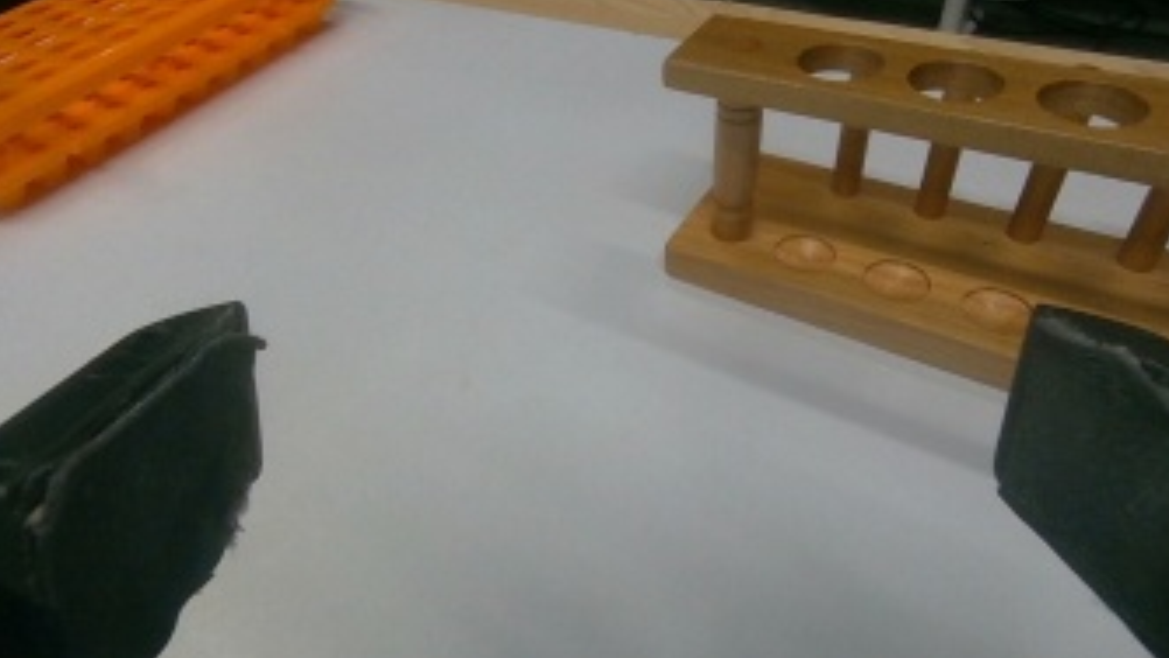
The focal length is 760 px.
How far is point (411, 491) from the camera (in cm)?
22.6
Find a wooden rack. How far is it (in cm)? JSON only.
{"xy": [911, 267], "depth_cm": 24.5}
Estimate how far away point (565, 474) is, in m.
0.223
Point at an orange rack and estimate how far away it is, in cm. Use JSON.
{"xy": [82, 68], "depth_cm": 36.8}
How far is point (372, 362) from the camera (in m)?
0.265
